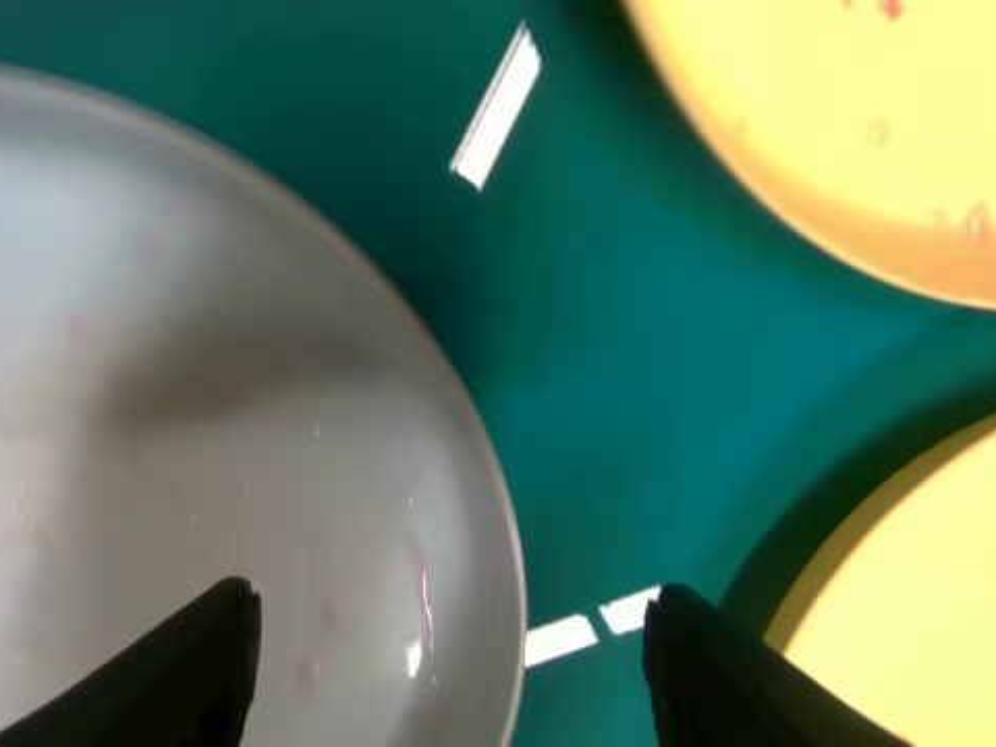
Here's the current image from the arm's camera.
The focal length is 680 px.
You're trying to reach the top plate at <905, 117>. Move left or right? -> Right
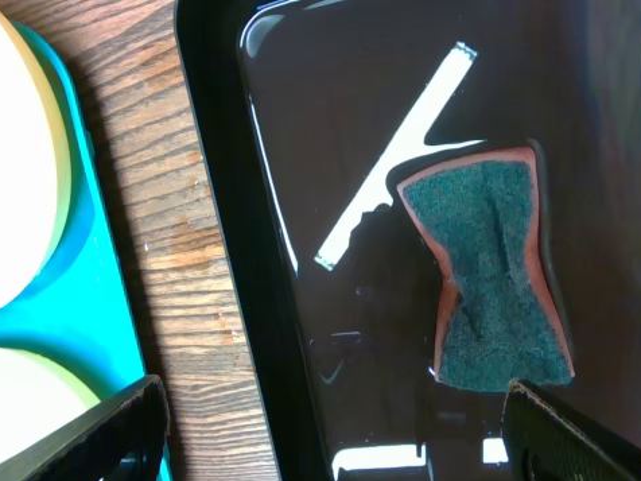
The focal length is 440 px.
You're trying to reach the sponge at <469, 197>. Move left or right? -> Right
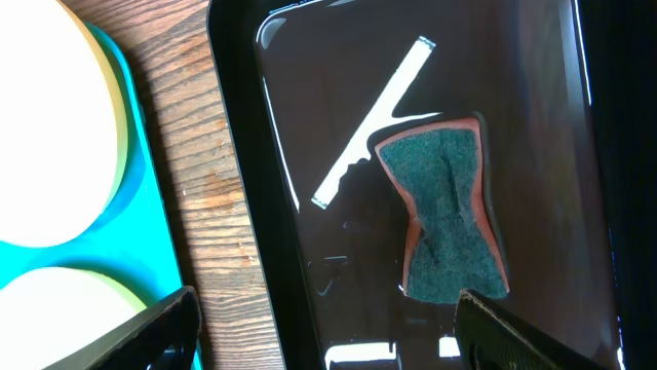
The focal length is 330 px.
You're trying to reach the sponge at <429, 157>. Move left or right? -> Right
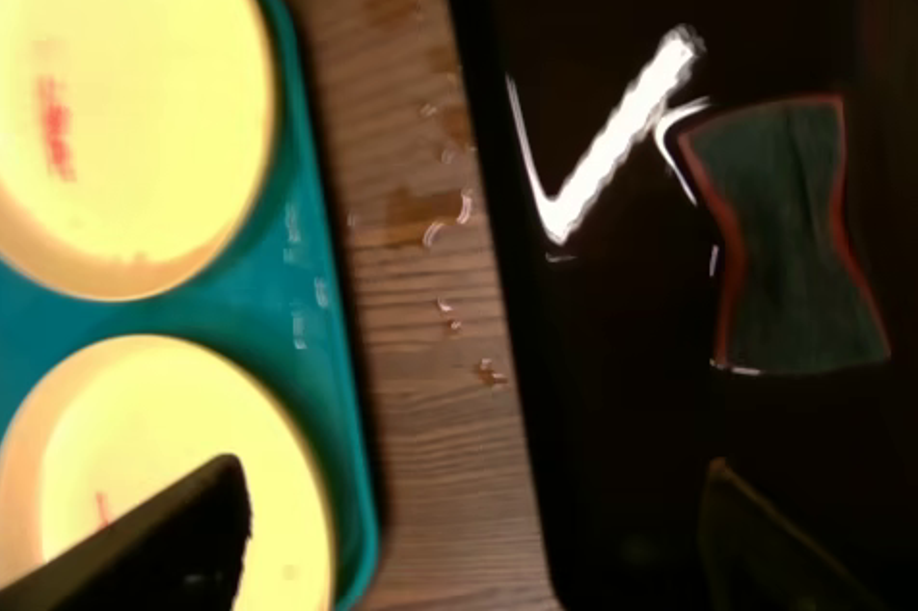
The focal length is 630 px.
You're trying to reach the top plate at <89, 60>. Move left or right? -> Left
